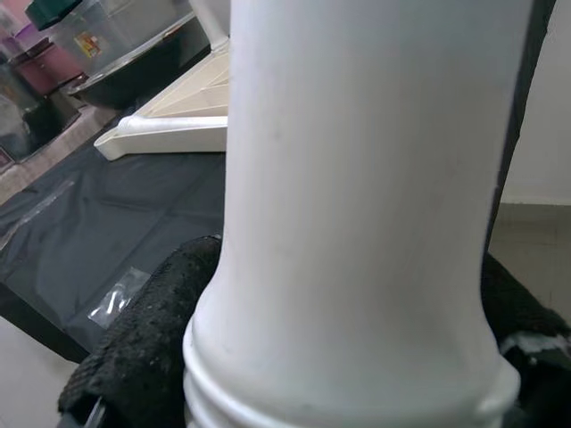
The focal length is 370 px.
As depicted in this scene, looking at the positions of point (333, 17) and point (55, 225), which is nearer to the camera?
point (333, 17)

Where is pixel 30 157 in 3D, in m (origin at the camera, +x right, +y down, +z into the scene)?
(-0.700, -0.154, 0.986)

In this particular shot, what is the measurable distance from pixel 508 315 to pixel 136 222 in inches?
16.54

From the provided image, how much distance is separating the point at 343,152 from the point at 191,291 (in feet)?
0.12

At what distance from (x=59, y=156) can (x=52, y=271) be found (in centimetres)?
74.0

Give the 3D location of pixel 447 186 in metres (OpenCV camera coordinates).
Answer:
(0.029, -0.005, 0.068)

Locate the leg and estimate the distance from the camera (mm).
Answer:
(357, 177), 66 mm

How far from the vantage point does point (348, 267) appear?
67 mm

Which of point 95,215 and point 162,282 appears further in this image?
point 95,215

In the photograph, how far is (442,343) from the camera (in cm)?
6.5

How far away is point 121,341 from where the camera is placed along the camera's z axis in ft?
0.19

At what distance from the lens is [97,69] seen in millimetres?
915

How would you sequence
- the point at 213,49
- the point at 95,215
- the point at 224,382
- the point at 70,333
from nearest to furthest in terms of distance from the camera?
the point at 224,382
the point at 70,333
the point at 95,215
the point at 213,49

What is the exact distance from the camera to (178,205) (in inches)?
16.19

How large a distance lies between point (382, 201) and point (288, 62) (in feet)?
0.10

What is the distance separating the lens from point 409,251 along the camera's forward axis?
0.07 m

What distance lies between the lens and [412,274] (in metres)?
0.07

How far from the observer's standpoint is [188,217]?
0.38 meters
